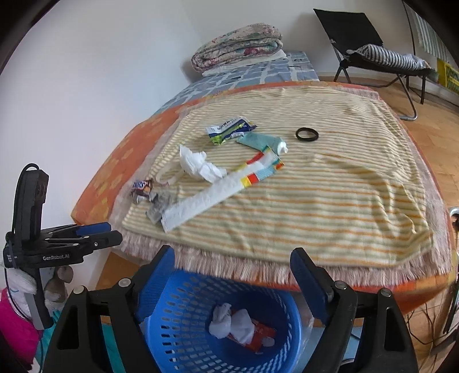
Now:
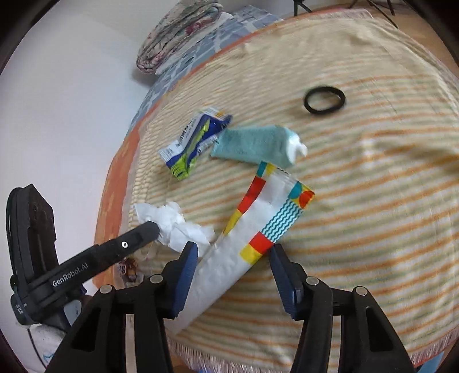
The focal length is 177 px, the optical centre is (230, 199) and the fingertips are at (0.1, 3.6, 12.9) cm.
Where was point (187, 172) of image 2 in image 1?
[220, 143]
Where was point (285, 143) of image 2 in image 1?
[277, 145]
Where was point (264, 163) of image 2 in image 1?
[266, 146]
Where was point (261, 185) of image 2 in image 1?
[261, 155]
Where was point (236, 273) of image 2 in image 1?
[235, 188]
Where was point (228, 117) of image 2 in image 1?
[254, 126]
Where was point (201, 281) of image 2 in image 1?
[211, 190]
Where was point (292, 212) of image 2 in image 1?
[271, 170]
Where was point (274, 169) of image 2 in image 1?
[270, 150]
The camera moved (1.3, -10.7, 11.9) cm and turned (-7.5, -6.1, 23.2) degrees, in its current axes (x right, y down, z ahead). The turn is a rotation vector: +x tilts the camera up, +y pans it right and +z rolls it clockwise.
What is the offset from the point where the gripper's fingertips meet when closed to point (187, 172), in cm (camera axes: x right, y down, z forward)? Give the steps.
Match in image 1: (220, 143)
Lens distortion: small
With the camera's turn undone = (220, 143) rotated by (7.5, 6.1, -23.2) degrees = (211, 123)
Shift in y = 123 - 172 = -49 px
Pixels from centre = 123 - 199 = -76 px
Depth = (focal length · move down - pixels from centre · move ahead) / shift = (177 · (-10.7) - (-76) · 11.9) / (-49) = (-1893.9 - (-904.4)) / (-49) = -989.5 / (-49) = 20.2 cm
Right of the camera = (x - centre x) · depth / focal length = (187 - 230) · 20.2 / 177 = -4.9 cm
Down from the camera = (y - centre y) · depth / focal length = (172 - 199) · 20.2 / 177 = -3.1 cm
Offset = (right, down, depth) - fingertips = (-4.9, -3.1, 20.2) - (0.1, 3.6, 12.9) = (-5.0, -6.7, 7.3) cm
Between the fingers? no
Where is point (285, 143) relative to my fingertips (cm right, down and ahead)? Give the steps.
Match in image 1: (277, 145)
Lens distortion: too large to triangulate
Depth ≈ 12.7 cm
Right of the camera ≈ 4.2 cm
Down from the camera ≈ -4.3 cm
Offset = (right, down, depth) - fingertips = (4.2, -4.3, 12.7) - (0.1, 3.6, 12.9) = (4.1, -7.9, -0.2) cm
Between the fingers? no
